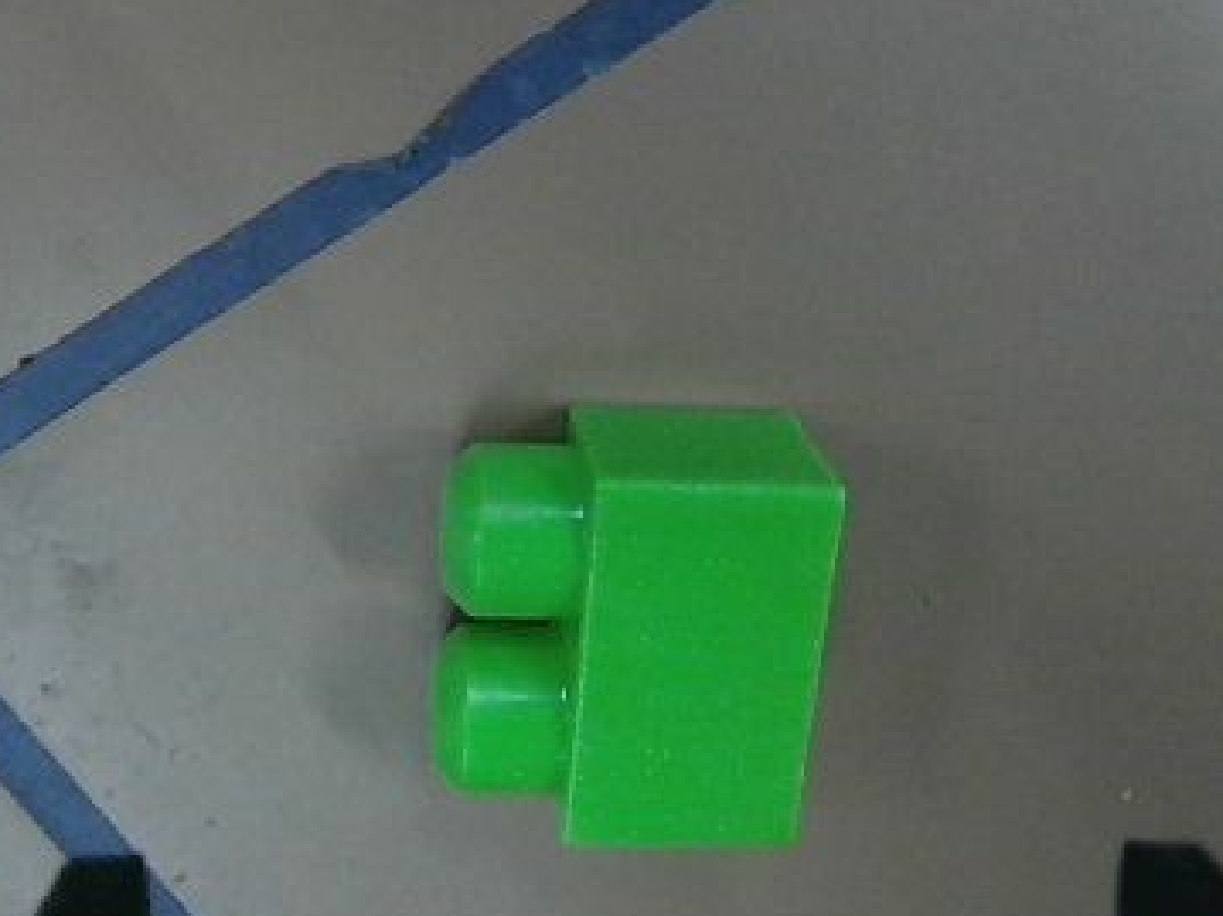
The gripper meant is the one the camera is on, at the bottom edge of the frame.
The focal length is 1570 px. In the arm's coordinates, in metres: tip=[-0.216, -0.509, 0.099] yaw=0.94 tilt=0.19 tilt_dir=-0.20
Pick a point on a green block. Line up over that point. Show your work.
Green block: at (642, 566)
Going straight down, the gripper lands at: (547, 571)
Offset right in the picture ≈ 0.013 m
Offset up in the picture ≈ 0.002 m
Picture right, in the arm's axes = (cos(yaw), sin(yaw)) = (cos(0.94), sin(0.94)) = (0.590, 0.808)
Picture up, in the arm's axes = (-sin(yaw), cos(yaw)) = (-0.808, 0.590)
Move = offset right × picture right + offset up × picture up = 0.013 × (0.590, 0.808) + 0.002 × (-0.808, 0.590) = (0.006, 0.012) m
Goal = tip + move = (-0.216, -0.509) + (0.006, 0.012) = (-0.210, -0.497) m
Distance to move = √(0.006² + 0.012²) = 0.013 m
Lined up before the move (within 0.02 m)? 0.013 < 0.02, so yes
